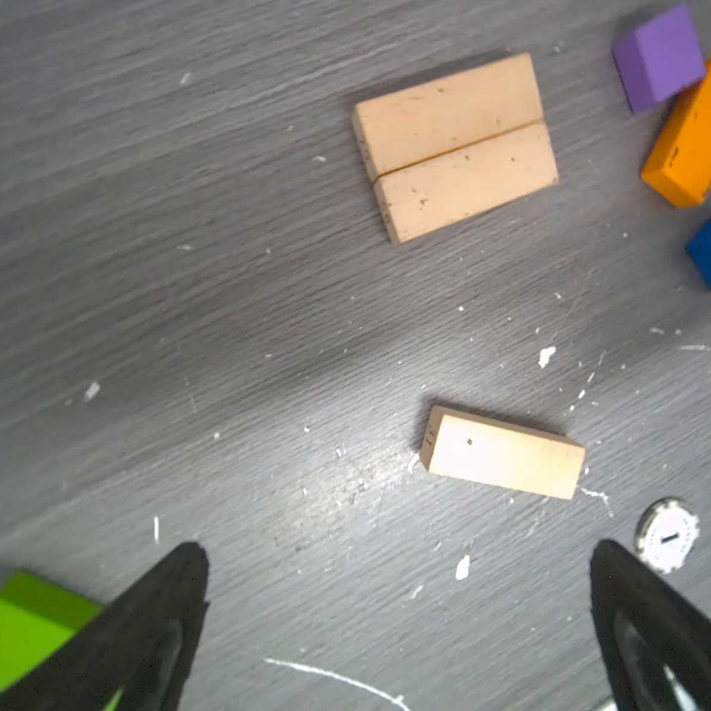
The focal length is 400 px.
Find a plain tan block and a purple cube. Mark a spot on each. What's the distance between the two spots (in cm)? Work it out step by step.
Plain tan block: pixel (472, 448), depth: about 17.4 cm
Purple cube: pixel (658, 55), depth: about 17.2 cm
Offset in the image plane: about 17.8 cm
Depth offset = 17.4 - 17.2 = 0.2 cm
Distance = sqrt(offset in the image plane^2 + depth offset^2) = sqrt(17.8^2 + 0.2^2) = 17.8 cm
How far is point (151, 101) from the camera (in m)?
0.144
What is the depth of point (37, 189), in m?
0.139
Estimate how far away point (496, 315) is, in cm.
18.5
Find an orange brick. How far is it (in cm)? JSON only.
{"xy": [709, 112], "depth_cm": 18.1}
